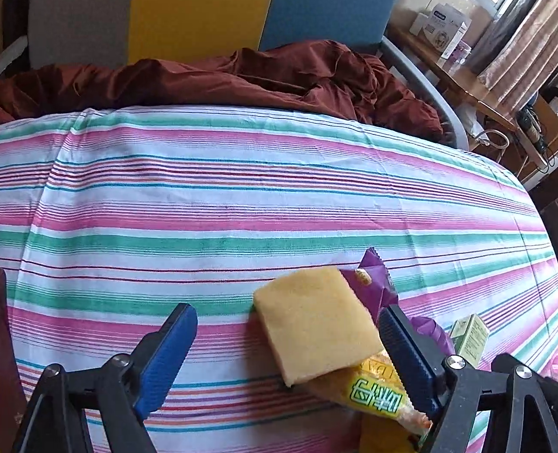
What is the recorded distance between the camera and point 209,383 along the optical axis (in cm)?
14.3

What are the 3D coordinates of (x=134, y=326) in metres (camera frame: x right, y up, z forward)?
(-0.095, -0.065, 0.147)

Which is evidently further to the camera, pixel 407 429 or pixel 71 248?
pixel 71 248

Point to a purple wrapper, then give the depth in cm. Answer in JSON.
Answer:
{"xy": [373, 276], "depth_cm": 17.7}

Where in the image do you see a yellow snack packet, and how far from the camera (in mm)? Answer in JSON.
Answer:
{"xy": [375, 399], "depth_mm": 125}

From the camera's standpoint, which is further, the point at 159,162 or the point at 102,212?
the point at 159,162

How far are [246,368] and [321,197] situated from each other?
0.526 ft

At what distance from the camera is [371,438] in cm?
12.8

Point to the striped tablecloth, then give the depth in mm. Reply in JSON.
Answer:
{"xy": [220, 207], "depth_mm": 208}

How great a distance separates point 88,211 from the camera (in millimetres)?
175

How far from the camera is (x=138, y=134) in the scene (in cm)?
22.0

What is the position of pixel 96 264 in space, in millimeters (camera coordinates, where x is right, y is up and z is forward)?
(-133, -27, 158)

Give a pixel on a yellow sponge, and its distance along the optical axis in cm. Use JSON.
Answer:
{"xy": [315, 320], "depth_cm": 13.7}

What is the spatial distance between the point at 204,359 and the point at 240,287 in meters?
0.057

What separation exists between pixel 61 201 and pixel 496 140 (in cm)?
128.4

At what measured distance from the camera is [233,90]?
0.906 feet

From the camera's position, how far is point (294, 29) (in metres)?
0.597

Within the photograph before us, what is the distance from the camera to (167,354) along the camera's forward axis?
82mm

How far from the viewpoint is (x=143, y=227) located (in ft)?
0.597

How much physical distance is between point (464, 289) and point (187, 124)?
1.143ft

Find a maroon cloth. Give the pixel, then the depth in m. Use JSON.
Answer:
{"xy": [211, 78], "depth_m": 0.268}

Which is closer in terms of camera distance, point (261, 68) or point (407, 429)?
point (407, 429)
